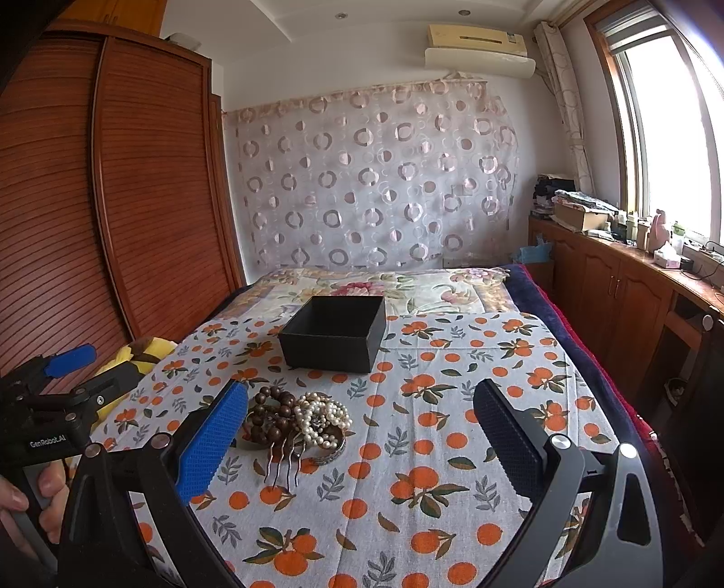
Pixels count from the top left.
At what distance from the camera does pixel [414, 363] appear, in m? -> Roughly 0.370 meters
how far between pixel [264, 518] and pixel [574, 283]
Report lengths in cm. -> Roughly 184.8 centimeters
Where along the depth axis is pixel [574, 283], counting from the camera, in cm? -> Roughly 134.5 centimeters
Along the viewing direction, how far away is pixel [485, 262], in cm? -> Roughly 207.4 centimeters
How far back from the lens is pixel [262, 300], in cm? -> Roughly 125.0 centimeters
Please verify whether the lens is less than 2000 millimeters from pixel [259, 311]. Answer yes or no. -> Yes
